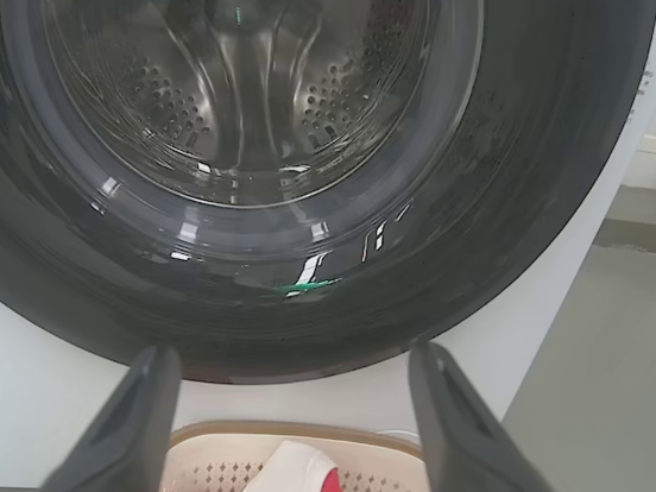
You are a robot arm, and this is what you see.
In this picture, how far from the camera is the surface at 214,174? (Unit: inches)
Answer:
18.1
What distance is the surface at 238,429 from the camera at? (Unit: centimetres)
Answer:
52.7
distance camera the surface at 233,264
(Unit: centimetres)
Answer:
46.5
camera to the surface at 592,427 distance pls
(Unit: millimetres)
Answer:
852
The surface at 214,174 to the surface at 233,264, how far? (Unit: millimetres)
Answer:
73
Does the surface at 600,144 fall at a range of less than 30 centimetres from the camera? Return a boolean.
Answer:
false
